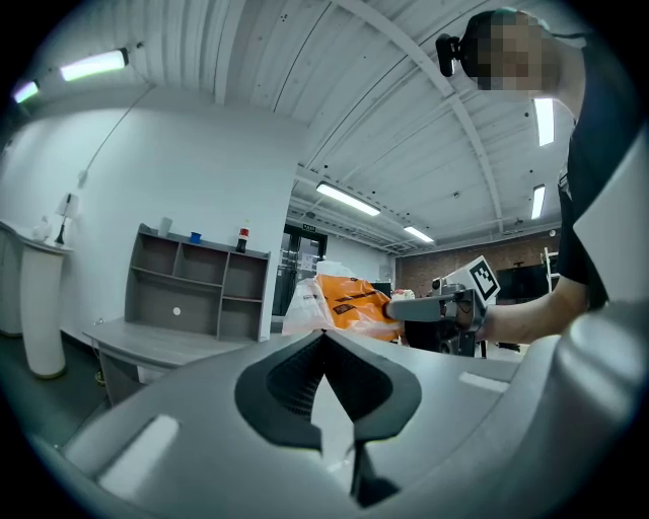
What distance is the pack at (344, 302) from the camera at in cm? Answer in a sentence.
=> The pack at (344, 302) lies at roughly 18.1 cm from the camera.
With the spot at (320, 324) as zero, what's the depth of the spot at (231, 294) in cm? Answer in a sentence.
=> The front-to-back separation from the spot at (320, 324) back to the spot at (231, 294) is 78.9 cm.
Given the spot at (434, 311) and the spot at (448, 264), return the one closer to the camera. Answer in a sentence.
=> Checking the spot at (434, 311) against the spot at (448, 264), the one with less depth is the spot at (434, 311).
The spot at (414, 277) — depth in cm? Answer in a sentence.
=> Measured from the camera, the spot at (414, 277) is 508.8 cm away.
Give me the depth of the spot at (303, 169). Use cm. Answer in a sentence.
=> The distance between the lens and the spot at (303, 169) is 226.0 cm.
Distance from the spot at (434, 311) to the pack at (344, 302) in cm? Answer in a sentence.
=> Going straight from the pack at (344, 302) to the spot at (434, 311) covers 13.0 cm.
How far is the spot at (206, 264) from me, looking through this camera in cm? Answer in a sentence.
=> By my estimate, the spot at (206, 264) is 87.0 cm from the camera.
